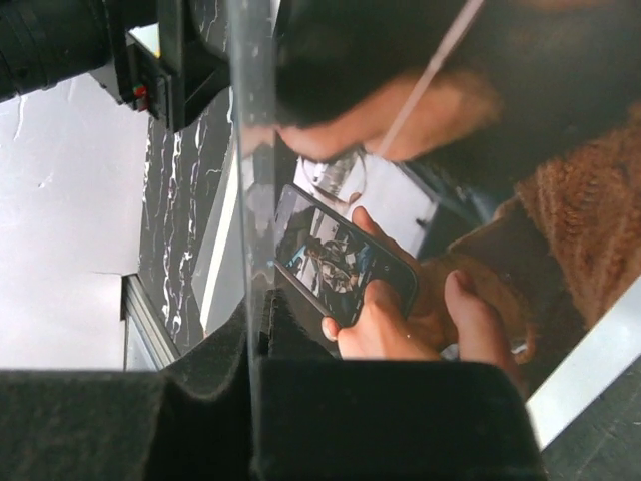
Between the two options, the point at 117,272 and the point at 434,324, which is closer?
the point at 434,324

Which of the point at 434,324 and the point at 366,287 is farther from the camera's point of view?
the point at 366,287

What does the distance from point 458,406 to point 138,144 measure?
631 mm

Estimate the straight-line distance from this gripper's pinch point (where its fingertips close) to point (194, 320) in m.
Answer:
0.38

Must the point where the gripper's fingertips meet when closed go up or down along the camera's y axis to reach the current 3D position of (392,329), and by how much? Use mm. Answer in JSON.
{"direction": "down", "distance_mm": 33}

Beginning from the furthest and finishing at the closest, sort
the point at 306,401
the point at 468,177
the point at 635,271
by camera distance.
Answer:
the point at 468,177, the point at 635,271, the point at 306,401

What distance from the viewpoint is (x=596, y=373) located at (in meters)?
0.18

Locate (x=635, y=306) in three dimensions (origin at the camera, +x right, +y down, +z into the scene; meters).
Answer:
(0.115, 0.024, 0.166)

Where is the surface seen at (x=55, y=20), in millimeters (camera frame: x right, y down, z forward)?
(-146, -121, 228)

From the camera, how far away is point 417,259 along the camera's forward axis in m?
0.24

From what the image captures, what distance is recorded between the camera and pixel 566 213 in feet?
0.59

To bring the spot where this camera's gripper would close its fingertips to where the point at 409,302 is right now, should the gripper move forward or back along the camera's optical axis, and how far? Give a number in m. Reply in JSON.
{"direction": "forward", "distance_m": 0.099}

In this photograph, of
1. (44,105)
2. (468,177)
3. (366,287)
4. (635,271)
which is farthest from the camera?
(44,105)

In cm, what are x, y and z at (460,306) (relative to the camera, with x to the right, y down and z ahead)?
(6.9, 3.3, 22.1)

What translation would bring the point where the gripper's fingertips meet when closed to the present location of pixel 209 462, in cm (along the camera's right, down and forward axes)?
(0.5, 1.0, -9.3)

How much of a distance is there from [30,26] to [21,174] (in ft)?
1.26

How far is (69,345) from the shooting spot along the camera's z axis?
0.71 metres

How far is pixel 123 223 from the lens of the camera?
0.65 metres

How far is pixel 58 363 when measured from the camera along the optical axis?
0.71 m

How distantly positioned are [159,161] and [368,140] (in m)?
0.36

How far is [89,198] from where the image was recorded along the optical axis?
59.5 centimetres

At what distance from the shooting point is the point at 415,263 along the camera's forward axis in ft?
0.79

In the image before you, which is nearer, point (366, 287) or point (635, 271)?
point (635, 271)

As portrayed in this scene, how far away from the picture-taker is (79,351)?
0.73 m

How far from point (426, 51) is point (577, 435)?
0.19 metres

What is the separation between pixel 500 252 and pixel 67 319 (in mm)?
700

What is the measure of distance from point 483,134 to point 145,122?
48.7cm
